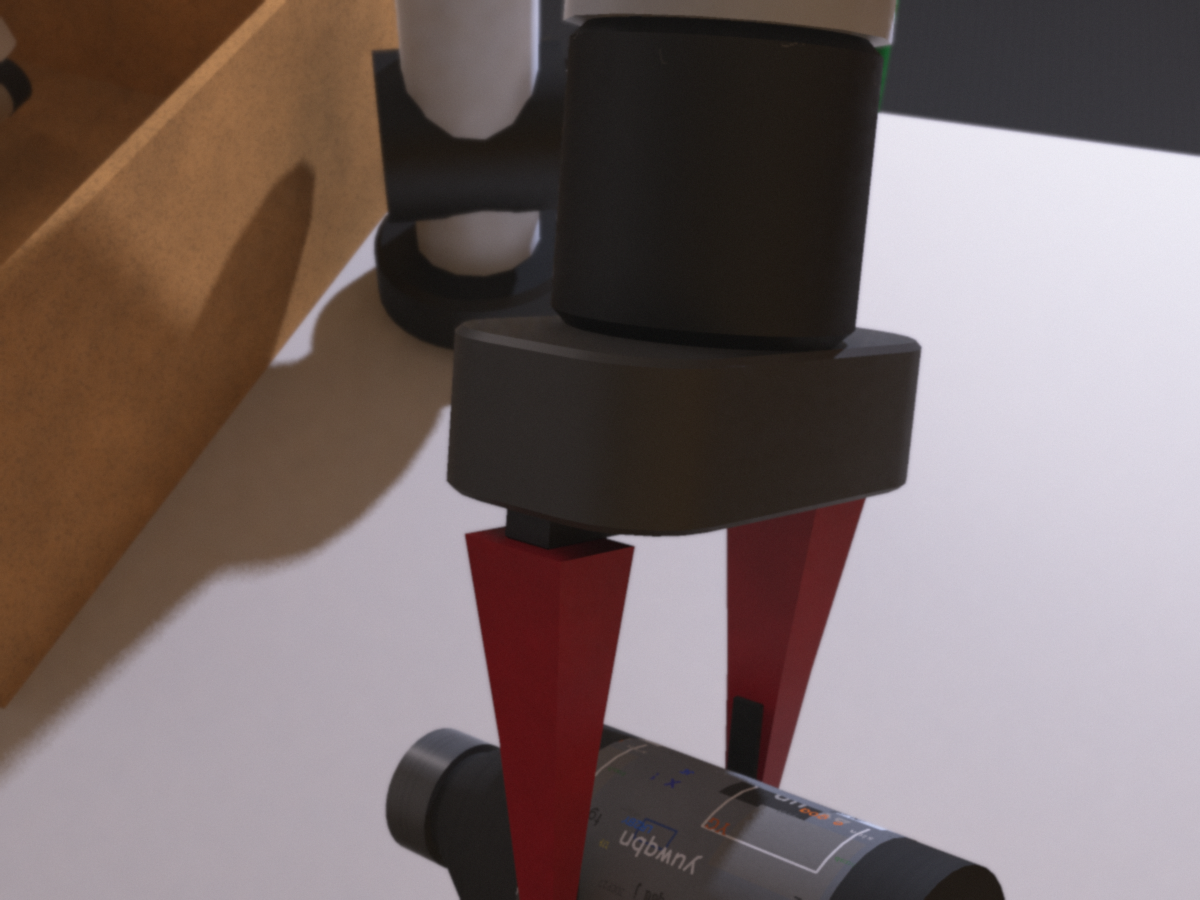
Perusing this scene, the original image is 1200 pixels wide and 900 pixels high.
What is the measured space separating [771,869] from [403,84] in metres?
0.51

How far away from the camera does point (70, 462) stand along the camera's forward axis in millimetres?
647

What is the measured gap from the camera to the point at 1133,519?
0.73m

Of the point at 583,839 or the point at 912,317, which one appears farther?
the point at 912,317

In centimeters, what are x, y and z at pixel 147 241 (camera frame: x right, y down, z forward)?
(-18.7, -8.6, 65.4)

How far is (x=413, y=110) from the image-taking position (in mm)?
716

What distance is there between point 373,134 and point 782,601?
21.62 inches

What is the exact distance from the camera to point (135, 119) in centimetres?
92.3

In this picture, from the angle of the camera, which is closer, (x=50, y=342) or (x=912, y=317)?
(x=50, y=342)

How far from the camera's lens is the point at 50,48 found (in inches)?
37.22

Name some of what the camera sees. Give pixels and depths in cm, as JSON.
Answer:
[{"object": "bottle", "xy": [665, 832], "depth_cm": 30.7}]

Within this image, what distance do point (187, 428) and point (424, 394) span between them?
0.12 meters

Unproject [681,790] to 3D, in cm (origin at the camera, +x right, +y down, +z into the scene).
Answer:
(1.6, 6.8, 31.6)

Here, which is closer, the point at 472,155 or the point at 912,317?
the point at 472,155

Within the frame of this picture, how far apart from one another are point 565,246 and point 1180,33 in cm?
233.0

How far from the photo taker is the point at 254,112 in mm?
707

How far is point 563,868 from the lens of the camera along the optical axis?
0.985ft

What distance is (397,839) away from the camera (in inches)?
14.44
